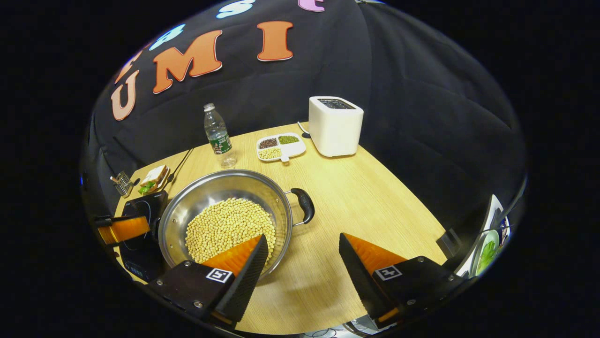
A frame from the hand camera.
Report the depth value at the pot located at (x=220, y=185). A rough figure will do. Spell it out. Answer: thirty-one centimetres
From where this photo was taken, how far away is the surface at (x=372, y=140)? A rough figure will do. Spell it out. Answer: seventy-nine centimetres
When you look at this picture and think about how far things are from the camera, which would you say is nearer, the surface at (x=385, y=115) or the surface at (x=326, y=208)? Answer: the surface at (x=326, y=208)
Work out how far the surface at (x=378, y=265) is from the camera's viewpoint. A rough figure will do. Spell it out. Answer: eight centimetres
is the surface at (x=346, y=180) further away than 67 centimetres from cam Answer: no
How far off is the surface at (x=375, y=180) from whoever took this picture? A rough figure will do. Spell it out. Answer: thirty-five centimetres
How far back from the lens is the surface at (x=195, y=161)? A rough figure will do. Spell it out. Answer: forty-eight centimetres
